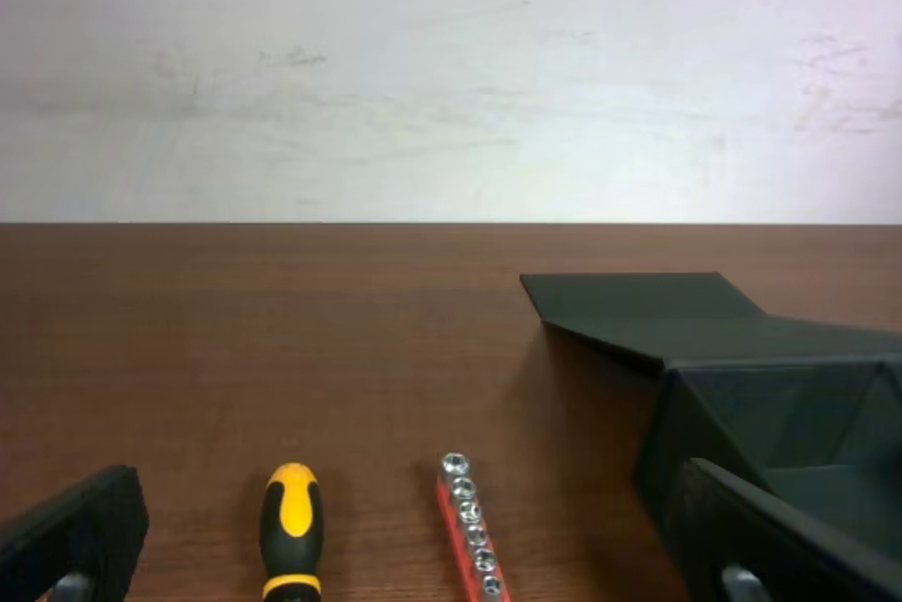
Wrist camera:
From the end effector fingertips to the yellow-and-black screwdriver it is 19 cm.
